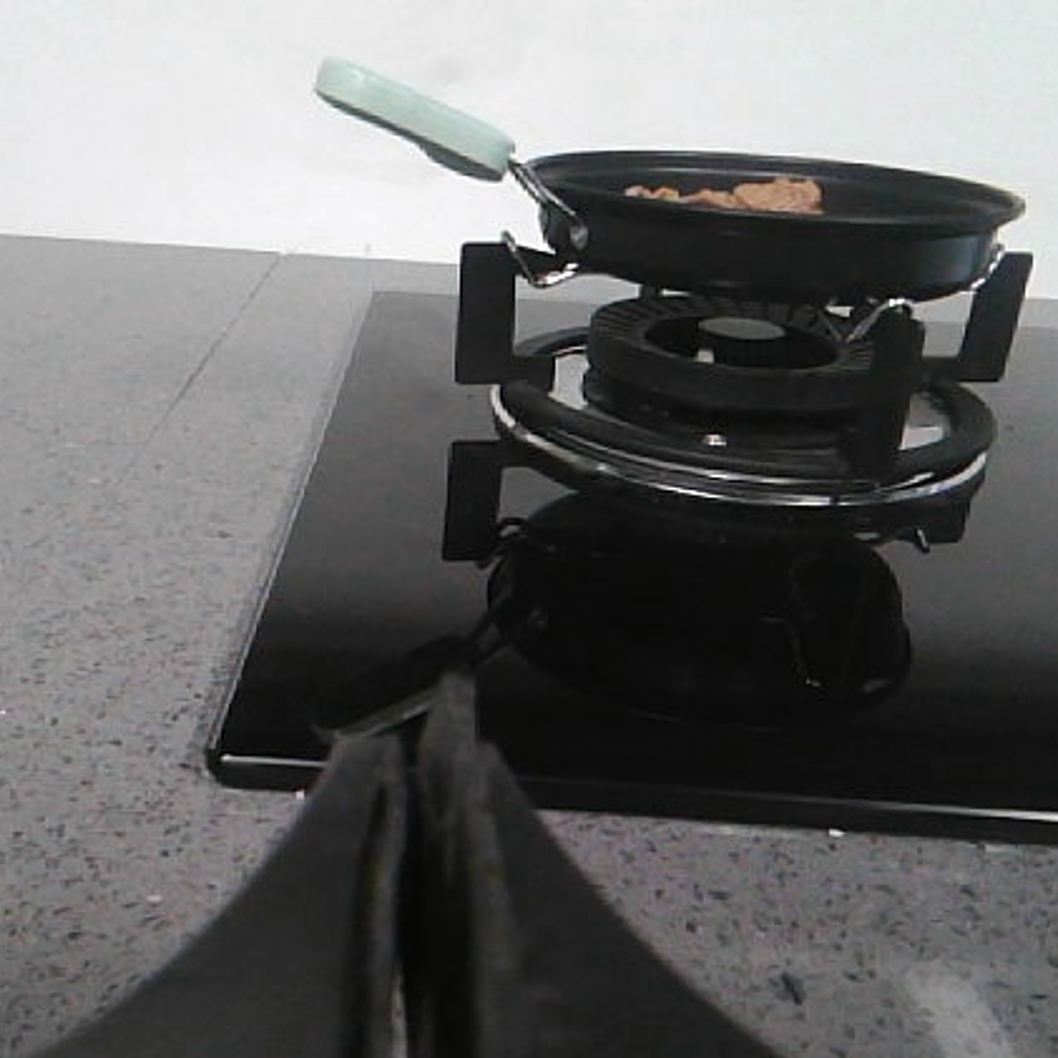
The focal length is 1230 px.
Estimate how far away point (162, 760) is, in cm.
25.7
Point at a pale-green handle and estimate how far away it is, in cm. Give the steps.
Position in the image: (408, 114)
Edges: (317, 71), (511, 168)
Apparent span = √((511 − 317)² + (168 − 71)²) = 217 px
True span ≈ 6.4 cm
Distance from the camera = focal length × true span / apparent span = 1230 × 6.4 / 217 = 36.3 cm
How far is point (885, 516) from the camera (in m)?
0.385
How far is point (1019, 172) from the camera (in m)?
0.679
